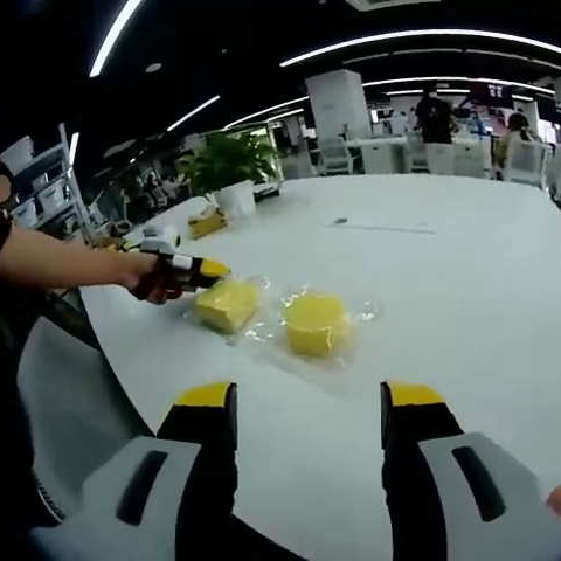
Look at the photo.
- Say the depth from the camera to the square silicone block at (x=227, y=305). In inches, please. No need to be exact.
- It's about 13 in away.
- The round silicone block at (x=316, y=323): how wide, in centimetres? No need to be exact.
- Around 7 cm across.
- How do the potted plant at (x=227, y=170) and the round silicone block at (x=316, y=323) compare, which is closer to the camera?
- The round silicone block is closer to the camera.
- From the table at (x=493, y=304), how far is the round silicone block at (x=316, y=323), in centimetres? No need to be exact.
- Just about 25 cm.
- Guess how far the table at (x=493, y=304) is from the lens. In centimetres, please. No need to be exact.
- Close to 27 cm.
